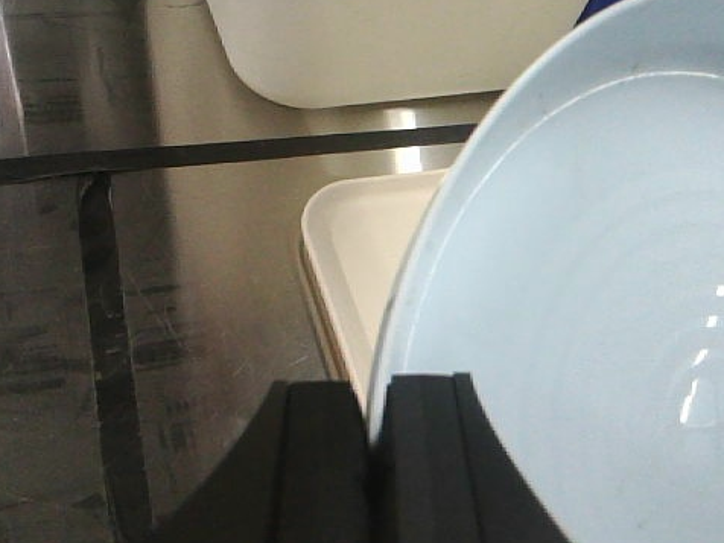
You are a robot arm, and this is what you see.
Operator: Quick one: how much further out is the cream tray at (361, 248) than the pale blue plate at (657, 332) in inches? Tell me briefly.
Robot: Approximately 9.2 inches.
Operator: Are the camera and the spot at pixel (644, 312) separated by more than 3.7 inches?
Robot: yes
Operator: Which one is deeper in the image, the spot at pixel (187, 460) or the spot at pixel (557, 434)? Tell me briefly.
Robot: The spot at pixel (187, 460) is further.
Operator: the depth at the spot at pixel (533, 127) in inches? Tell me briefly.
Robot: Around 5.8 inches.
